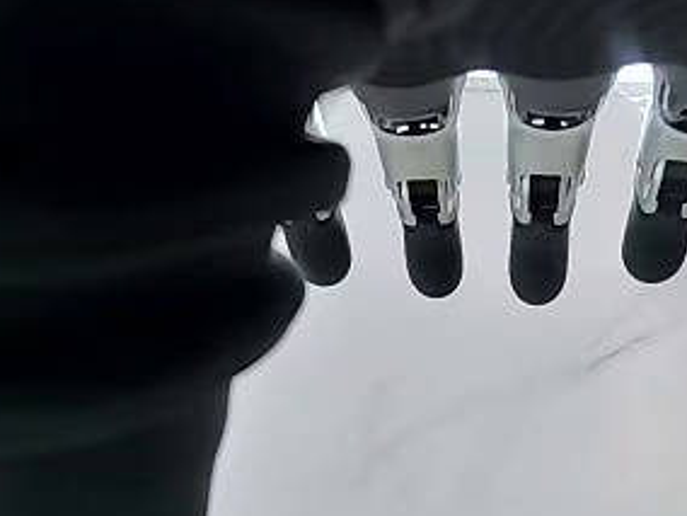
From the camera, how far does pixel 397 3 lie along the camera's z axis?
6.5cm

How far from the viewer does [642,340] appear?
764 millimetres

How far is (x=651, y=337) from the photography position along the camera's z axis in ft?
2.494

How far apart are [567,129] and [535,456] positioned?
698mm

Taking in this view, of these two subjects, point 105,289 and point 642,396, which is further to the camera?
point 642,396

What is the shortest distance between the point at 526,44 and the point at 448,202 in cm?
9.1

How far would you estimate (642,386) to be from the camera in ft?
2.459

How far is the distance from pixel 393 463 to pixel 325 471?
0.293ft

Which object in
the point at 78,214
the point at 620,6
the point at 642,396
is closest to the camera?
the point at 78,214

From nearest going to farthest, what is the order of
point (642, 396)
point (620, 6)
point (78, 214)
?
point (78, 214) → point (620, 6) → point (642, 396)

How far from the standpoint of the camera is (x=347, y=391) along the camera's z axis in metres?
0.913

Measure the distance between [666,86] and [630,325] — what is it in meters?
0.710

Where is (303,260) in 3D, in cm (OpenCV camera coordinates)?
(-0.9, 0.1, 18.3)

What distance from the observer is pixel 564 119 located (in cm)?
14.2

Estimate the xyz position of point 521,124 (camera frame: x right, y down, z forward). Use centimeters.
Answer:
(3.4, -2.5, 14.7)

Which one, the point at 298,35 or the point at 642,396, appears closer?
the point at 298,35

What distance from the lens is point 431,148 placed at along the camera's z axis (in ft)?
0.516

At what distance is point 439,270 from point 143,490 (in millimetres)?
134

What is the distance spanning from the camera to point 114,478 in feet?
0.204

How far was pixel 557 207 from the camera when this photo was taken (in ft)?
0.557

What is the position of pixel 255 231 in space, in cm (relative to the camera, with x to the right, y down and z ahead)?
(-0.7, -0.2, 6.5)
